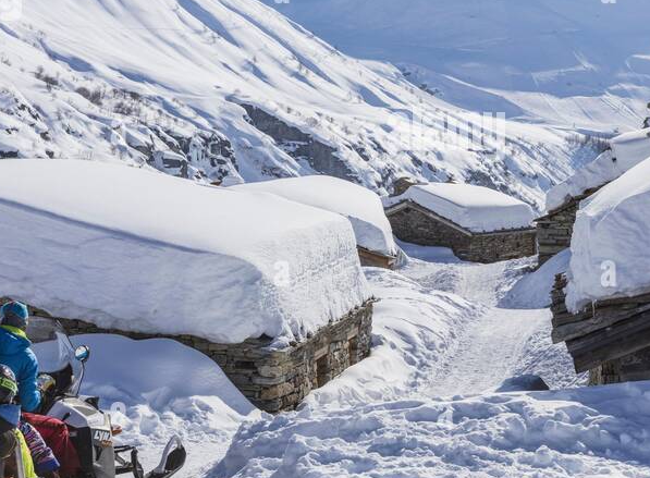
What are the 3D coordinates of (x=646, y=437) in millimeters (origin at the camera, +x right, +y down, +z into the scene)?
(2641, 1636, 6635)

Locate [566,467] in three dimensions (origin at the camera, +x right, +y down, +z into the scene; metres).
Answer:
(1.85, 1.75, 6.26)

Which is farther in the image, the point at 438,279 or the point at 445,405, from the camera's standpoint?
the point at 438,279

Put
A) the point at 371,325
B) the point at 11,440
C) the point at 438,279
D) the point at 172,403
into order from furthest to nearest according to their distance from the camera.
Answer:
the point at 438,279 → the point at 371,325 → the point at 172,403 → the point at 11,440

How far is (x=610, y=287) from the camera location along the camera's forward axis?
8.88m

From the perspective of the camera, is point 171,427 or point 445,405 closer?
point 445,405

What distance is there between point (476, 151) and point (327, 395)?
215ft

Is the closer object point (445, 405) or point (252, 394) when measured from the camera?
point (445, 405)

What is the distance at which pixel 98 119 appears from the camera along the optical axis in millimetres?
37889

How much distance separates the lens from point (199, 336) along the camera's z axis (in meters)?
11.5

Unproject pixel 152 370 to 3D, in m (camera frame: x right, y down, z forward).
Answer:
(-2.11, 1.64, 11.02)

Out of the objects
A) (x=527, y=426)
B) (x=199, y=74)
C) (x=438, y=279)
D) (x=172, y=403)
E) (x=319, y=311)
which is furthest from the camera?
(x=199, y=74)

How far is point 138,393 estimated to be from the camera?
1065 cm

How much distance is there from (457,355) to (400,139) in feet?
162

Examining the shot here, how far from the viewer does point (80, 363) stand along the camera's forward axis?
8.05 m

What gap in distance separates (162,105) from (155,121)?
4.42 m

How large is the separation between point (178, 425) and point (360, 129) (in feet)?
178

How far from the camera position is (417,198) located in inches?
1516

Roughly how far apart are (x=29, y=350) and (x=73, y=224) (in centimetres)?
547

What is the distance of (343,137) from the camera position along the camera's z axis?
58367mm

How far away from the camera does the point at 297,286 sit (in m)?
12.8

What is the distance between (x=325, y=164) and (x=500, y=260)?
1861 centimetres

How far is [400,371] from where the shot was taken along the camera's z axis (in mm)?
16194
